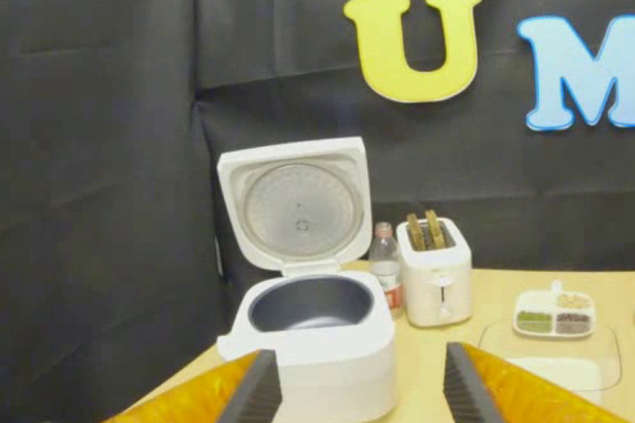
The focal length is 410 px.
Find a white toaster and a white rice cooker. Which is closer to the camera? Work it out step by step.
White toaster: pixel (433, 283), depth ≈ 76.1 cm
White rice cooker: pixel (314, 340), depth ≈ 50.2 cm
Compare the depths: 50.2 < 76.1
Answer: white rice cooker
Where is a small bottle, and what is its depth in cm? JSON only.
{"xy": [384, 258], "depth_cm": 82.1}
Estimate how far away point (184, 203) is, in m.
1.143
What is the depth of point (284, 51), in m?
1.118
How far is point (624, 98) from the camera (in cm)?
85.6
